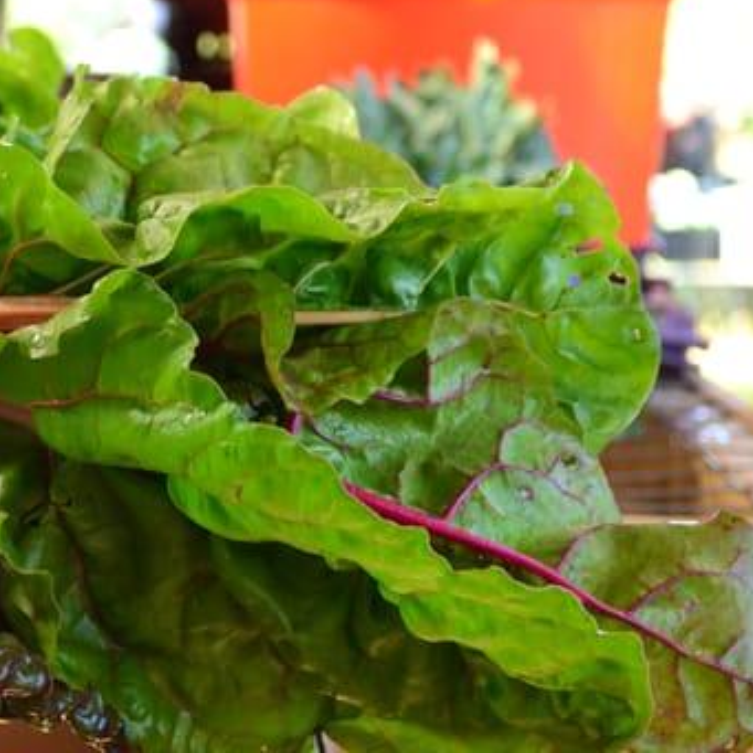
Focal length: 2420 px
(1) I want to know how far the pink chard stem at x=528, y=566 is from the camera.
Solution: Depth: 73.7 centimetres.
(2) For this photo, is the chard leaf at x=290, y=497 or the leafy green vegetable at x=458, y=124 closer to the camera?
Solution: Pretty sure it's the chard leaf.
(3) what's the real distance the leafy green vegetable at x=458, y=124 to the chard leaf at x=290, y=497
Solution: 90.5 centimetres
